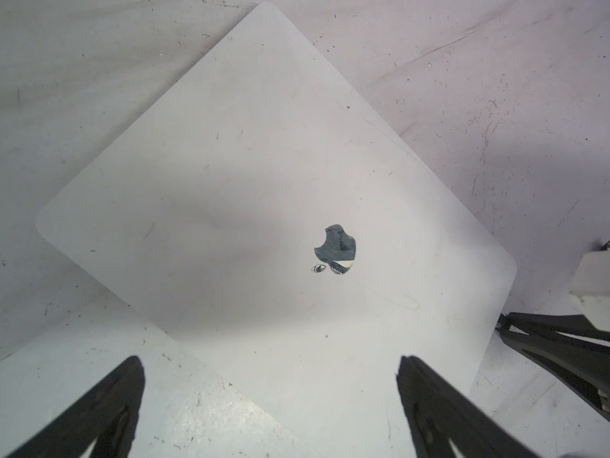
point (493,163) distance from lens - 28.2 cm
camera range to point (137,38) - 16.2 cm
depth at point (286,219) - 17.7 cm
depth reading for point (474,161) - 27.2 cm
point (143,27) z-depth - 16.4 cm
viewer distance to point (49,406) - 12.5 cm
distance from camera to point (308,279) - 17.7 cm
